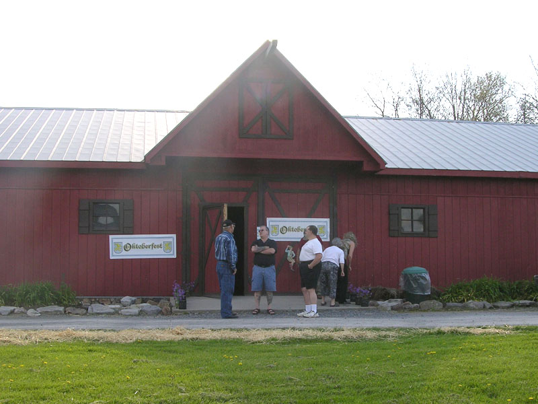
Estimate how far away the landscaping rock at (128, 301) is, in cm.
1432.8
